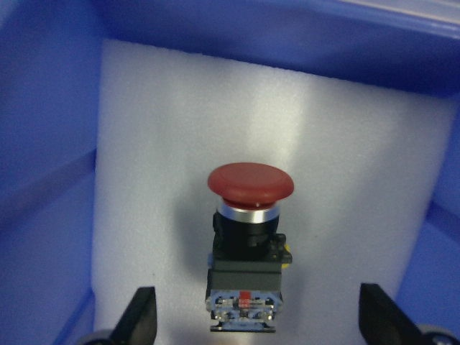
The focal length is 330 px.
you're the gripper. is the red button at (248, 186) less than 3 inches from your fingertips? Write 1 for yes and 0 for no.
1
